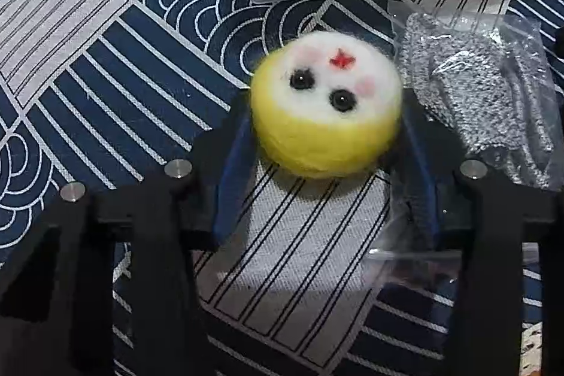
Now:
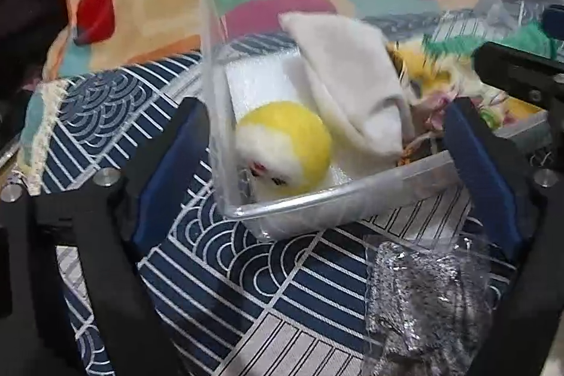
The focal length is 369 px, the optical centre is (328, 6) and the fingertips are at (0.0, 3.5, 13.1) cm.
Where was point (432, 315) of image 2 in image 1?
[490, 99]
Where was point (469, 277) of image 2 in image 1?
[527, 63]
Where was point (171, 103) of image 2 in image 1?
out of view
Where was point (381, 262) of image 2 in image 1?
[412, 37]
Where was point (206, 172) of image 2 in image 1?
out of view
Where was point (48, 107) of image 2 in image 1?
out of view
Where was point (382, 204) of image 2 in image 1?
out of view
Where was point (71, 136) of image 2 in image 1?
out of view
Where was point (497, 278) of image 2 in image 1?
[560, 75]
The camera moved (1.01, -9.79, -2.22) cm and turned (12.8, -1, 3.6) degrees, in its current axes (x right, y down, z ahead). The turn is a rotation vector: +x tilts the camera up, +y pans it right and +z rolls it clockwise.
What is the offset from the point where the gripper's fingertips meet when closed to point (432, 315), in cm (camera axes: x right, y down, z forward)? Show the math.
Same point in image 1: (490, 99)
Lens distortion: too large to triangulate
Estimated depth ≈ 12.9 cm
Right of the camera ≈ 5.2 cm
Down from the camera ≈ 15.3 cm
Offset = (right, down, depth) − fingertips = (5.2, 15.3, 12.9) − (0.0, 3.5, 13.1) = (5.2, 11.8, -0.2) cm
Between the fingers? no
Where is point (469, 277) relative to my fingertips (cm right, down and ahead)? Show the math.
Same point in image 1: (527, 63)
Lens distortion: too large to triangulate
Estimated depth ≈ 14.8 cm
Right of the camera ≈ 7.6 cm
Down from the camera ≈ 14.6 cm
Offset = (right, down, depth) − fingertips = (7.6, 14.6, 14.8) − (0.0, 3.5, 13.1) = (7.6, 11.1, 1.7) cm
Between the fingers? no
